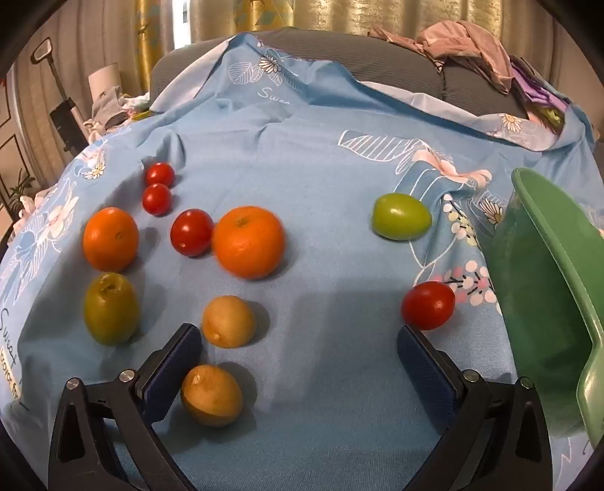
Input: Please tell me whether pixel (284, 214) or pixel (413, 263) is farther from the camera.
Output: pixel (284, 214)
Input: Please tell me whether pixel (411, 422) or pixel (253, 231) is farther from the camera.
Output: pixel (253, 231)
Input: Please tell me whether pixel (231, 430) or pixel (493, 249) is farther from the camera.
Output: pixel (493, 249)
